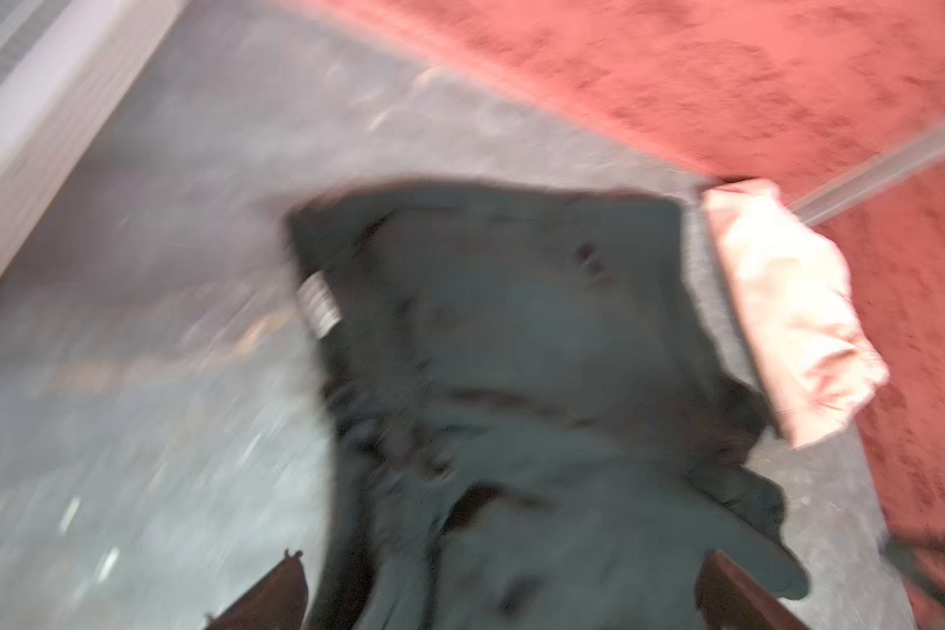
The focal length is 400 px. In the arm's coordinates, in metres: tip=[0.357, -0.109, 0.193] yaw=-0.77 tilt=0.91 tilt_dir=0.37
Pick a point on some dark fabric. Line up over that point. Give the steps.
Dark fabric: pixel (548, 424)
Where the gripper would land: (366, 535)
Error right in the picture ≈ 0.136 m
Error up in the picture ≈ 0.069 m
Picture right, in the arm's axes = (cos(yaw), sin(yaw)) = (cos(-0.77), sin(-0.77)) = (0.718, -0.696)
Picture up, in the arm's axes = (-sin(yaw), cos(yaw)) = (0.696, 0.718)
Move = error right × picture right + error up × picture up = 0.136 × (0.718, -0.696) + 0.069 × (0.696, 0.718) = (0.146, -0.045) m
New position = tip + move = (0.357, -0.109) + (0.146, -0.045) = (0.503, -0.154) m
Length of the move = √(0.146² + (-0.045)²) = 0.153 m
Lined up to begin with (within 0.02 m)? 0.153 ≥ 0.02, so no
